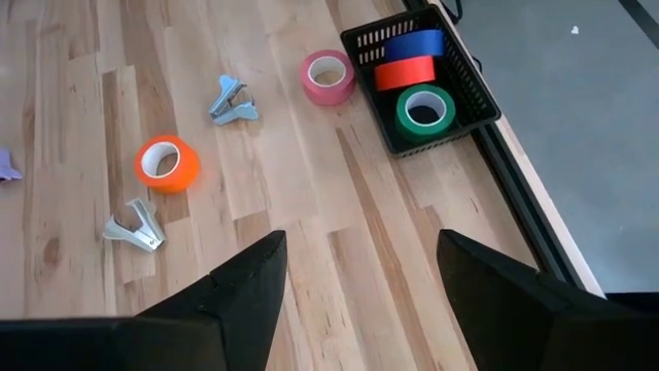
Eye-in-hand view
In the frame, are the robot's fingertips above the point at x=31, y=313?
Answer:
yes
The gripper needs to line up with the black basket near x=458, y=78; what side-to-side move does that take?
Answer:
12.1 centimetres right
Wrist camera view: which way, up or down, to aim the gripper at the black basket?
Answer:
up
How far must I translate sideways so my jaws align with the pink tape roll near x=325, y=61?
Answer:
2.2 centimetres left
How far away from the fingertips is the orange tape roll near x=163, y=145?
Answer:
33.1 centimetres
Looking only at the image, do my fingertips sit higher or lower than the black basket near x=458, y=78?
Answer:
lower
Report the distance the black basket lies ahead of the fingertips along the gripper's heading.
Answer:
27.4 centimetres
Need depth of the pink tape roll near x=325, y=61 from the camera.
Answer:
39.0 centimetres
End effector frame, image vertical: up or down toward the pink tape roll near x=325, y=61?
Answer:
up
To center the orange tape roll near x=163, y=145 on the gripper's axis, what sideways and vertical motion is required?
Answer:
20.1 centimetres left, 3.2 centimetres down
